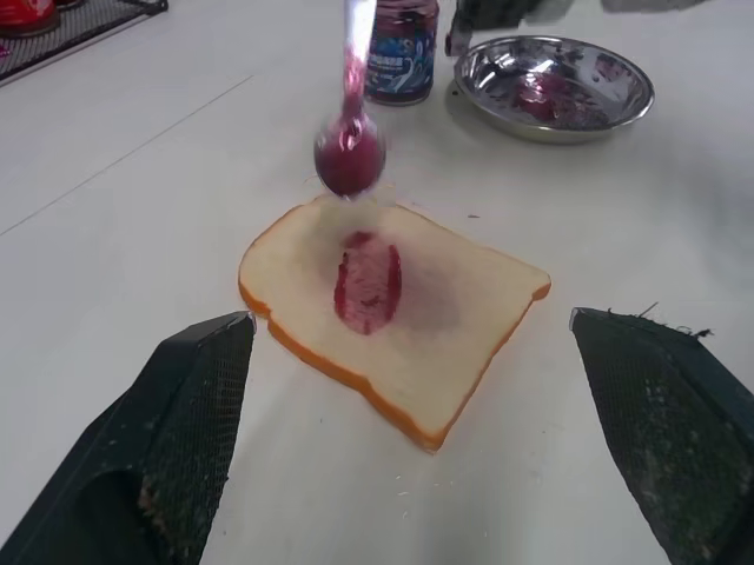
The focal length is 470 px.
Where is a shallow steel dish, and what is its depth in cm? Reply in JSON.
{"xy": [554, 85], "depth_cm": 36.7}
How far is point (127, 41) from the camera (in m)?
0.418
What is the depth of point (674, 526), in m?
0.069
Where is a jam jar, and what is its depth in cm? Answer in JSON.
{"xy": [401, 47], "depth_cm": 31.5}
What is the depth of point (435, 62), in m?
0.399
